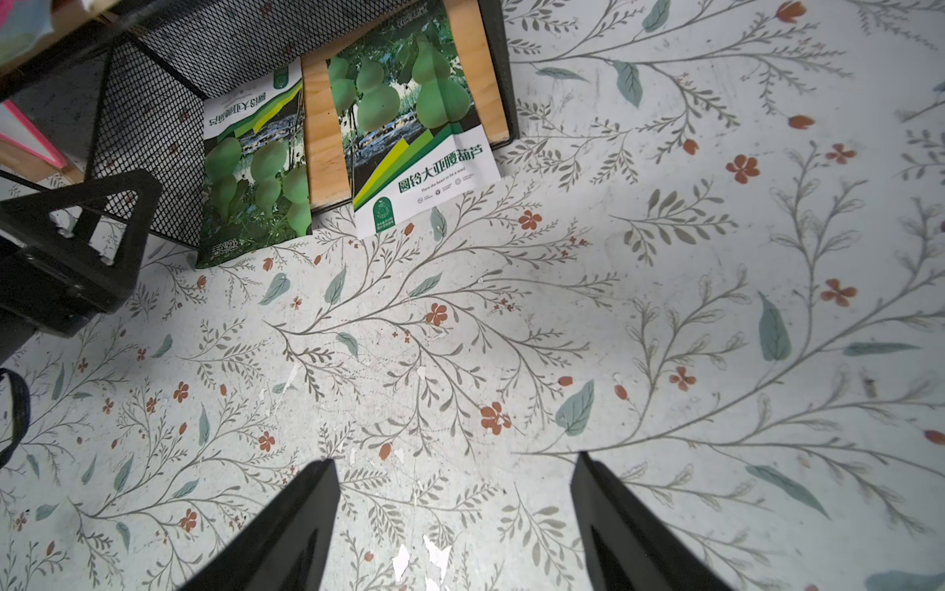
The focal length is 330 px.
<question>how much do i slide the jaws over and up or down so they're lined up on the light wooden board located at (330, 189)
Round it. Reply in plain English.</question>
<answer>The planar move that aligns the end effector with the light wooden board located at (330, 189) is 11 centimetres to the left and 3 centimetres up.</answer>
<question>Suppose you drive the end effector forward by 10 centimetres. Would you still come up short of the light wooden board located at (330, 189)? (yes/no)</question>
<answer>Yes.</answer>
